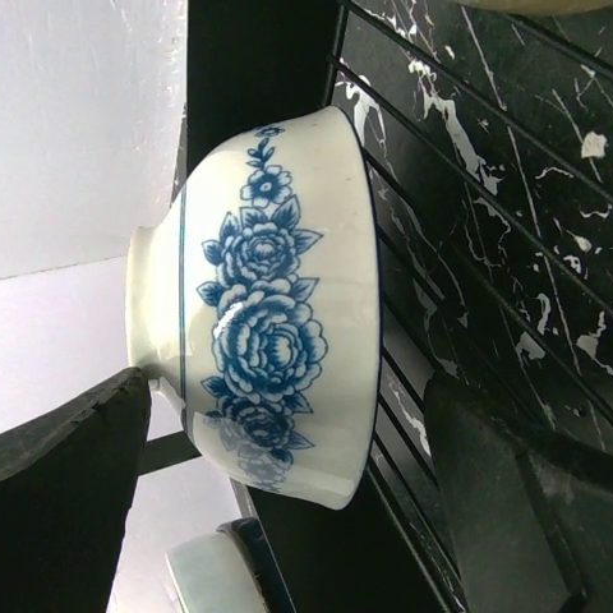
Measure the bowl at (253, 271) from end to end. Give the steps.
True size ~ 8.9 cm
Opposite edges: (253, 129), (253, 487)
Apparent size = 487 - 129 = 358 px
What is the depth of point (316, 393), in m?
0.122
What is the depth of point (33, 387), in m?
0.557
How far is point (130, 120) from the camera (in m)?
0.457
